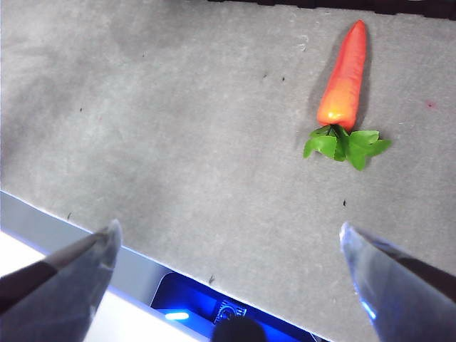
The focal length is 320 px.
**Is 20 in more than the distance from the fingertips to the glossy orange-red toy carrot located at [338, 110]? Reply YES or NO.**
YES.

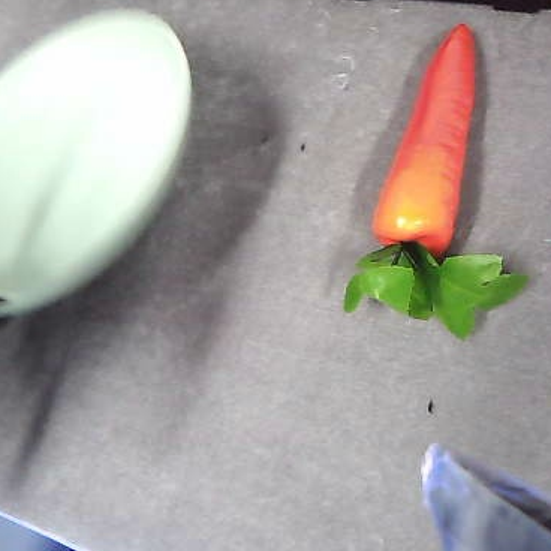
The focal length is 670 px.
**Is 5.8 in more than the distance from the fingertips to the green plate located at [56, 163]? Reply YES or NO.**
NO.

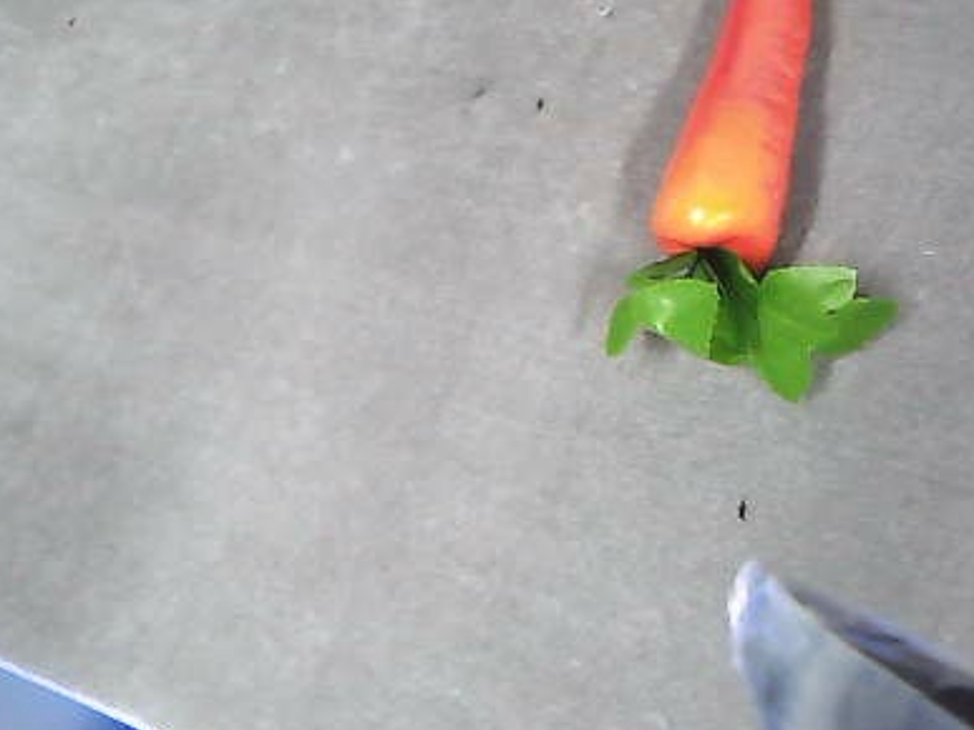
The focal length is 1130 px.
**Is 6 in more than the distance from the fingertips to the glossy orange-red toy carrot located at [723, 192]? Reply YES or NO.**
NO.

